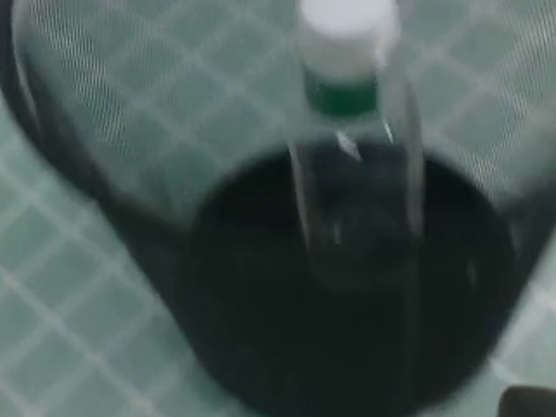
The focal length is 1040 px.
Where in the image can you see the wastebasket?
(97, 125)

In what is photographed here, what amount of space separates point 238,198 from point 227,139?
0.231ft

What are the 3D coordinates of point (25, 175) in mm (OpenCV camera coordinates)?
(-163, -22, 664)

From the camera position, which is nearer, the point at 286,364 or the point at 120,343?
the point at 286,364

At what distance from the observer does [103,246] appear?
0.63 m

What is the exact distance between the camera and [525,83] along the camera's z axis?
636mm

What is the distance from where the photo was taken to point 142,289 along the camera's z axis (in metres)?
0.61

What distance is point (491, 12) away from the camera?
666 mm

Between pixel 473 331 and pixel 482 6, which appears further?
pixel 482 6

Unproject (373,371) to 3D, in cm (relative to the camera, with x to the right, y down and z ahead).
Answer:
(4.4, 7.5, 48.7)

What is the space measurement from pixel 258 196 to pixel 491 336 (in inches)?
6.01

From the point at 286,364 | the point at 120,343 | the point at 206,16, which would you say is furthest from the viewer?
the point at 206,16

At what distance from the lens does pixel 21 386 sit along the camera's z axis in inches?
23.23

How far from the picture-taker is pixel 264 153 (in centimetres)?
64.0

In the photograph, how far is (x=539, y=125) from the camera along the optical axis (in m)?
0.62

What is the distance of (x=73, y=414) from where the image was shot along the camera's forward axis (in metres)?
0.58

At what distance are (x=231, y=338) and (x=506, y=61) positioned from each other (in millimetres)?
277

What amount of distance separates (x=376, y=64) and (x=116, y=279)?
266 mm
